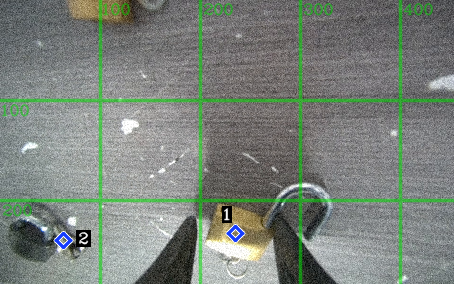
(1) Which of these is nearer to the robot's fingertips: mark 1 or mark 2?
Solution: mark 1
